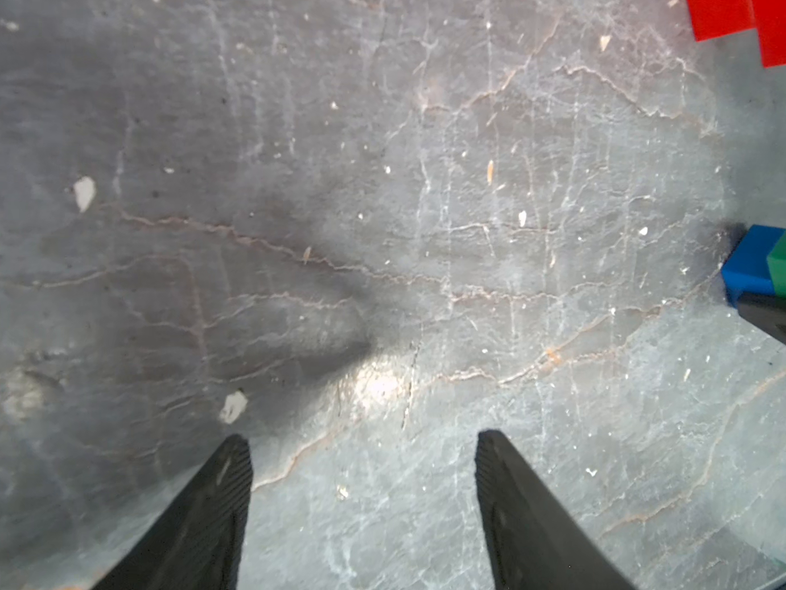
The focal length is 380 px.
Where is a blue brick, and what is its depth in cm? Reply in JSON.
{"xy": [745, 273], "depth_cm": 18.9}
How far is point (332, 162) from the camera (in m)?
0.102
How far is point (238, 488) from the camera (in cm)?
8.1
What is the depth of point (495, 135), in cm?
12.3
